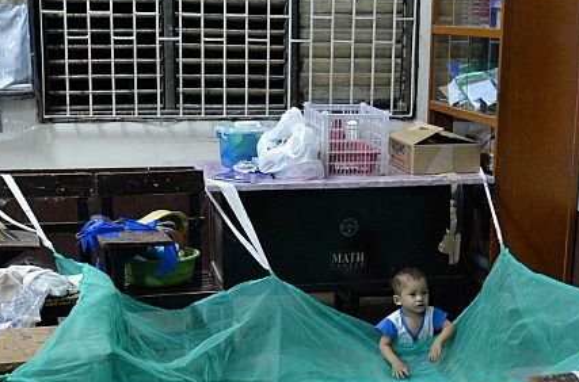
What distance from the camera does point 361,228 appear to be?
15.1 ft

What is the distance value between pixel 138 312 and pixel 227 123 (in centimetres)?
252

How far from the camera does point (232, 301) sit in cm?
337

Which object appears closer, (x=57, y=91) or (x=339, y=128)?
(x=339, y=128)

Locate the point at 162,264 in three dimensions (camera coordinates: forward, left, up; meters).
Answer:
(3.99, 0.53, -0.31)

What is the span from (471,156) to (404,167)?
1.07 feet

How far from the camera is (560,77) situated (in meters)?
4.45

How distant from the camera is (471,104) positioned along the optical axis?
494 cm

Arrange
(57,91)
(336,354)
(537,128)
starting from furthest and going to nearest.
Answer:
(57,91)
(537,128)
(336,354)

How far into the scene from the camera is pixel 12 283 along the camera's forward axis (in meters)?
3.33

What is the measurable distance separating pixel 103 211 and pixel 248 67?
1504mm

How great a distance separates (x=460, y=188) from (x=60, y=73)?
2362 millimetres

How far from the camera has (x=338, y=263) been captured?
4599 mm

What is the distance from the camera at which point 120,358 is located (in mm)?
2821

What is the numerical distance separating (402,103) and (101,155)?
1817mm

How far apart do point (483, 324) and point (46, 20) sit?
124 inches

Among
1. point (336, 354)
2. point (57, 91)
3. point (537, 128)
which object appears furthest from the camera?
point (57, 91)

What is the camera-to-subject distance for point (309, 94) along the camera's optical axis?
578 cm

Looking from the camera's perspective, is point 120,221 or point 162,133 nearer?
point 120,221

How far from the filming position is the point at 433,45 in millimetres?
5654

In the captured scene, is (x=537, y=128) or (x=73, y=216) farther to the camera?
(x=73, y=216)

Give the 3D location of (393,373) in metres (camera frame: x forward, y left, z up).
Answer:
(3.52, -0.39, -0.68)

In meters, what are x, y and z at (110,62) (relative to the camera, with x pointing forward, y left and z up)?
(5.53, 1.00, 0.71)
